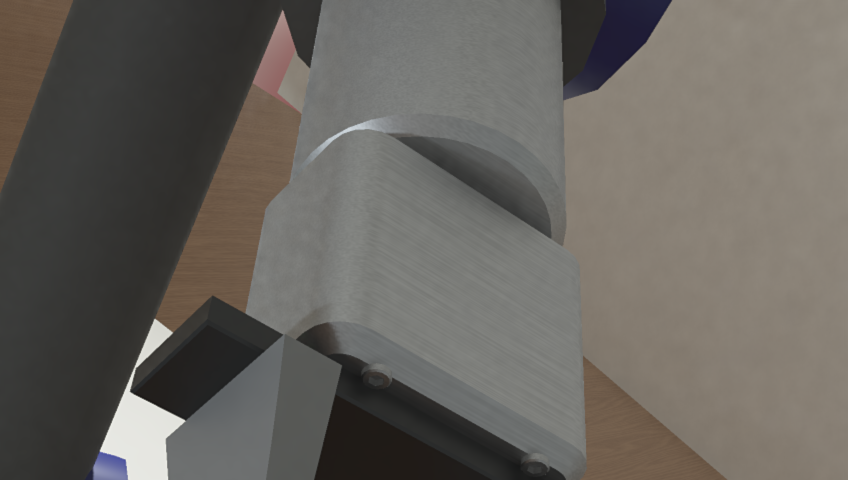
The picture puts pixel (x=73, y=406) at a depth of 589 mm.
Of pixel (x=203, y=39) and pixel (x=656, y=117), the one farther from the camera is pixel (x=656, y=117).
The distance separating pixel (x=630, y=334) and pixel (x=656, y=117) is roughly 647 mm.
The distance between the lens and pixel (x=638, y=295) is 4196 mm.
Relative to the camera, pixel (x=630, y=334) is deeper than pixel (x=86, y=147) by 3638 mm.
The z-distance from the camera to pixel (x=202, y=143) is 570 mm.
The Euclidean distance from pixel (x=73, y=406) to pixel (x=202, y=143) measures 121 mm.
